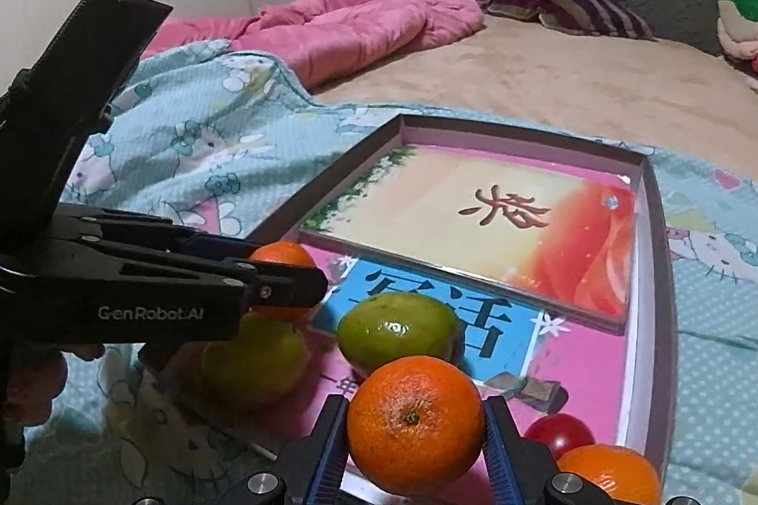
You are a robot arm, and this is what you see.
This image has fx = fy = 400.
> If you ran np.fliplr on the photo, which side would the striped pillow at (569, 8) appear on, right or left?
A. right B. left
B
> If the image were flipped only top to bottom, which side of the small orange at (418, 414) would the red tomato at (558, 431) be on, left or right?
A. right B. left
A
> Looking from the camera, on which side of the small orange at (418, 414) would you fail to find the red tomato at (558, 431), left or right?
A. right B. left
B
